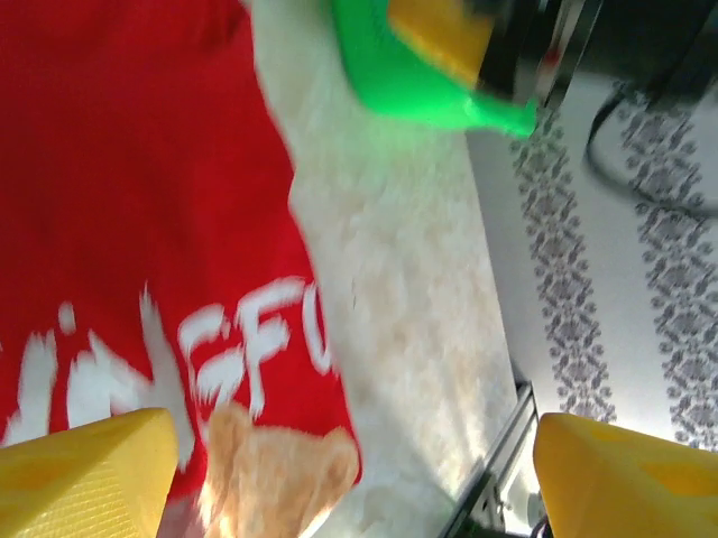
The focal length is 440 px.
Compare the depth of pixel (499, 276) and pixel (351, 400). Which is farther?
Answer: pixel (499, 276)
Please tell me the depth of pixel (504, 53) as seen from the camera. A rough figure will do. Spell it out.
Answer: eight inches
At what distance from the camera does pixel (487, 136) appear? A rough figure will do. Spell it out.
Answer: twenty-five inches
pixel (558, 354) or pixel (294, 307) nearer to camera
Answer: pixel (294, 307)
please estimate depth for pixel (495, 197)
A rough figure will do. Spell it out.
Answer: twenty-five inches
